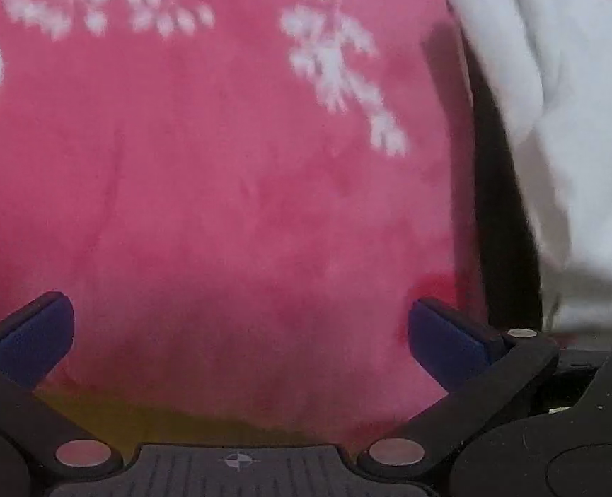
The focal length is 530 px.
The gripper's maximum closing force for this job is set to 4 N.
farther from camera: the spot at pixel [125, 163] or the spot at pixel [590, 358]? The spot at pixel [125, 163], I'd say.
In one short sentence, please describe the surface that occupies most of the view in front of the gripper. It is a pink fabric surface with a white, leaf-like or floral pattern.
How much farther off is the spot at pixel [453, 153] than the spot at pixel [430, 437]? I'd say 27.3 cm.
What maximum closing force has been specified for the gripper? 4 N
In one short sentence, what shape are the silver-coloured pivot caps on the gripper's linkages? The pivot caps are round, appearing as ovals from this angle.
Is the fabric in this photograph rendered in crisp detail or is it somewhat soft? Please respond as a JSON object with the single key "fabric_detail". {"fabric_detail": "somewhat soft"}
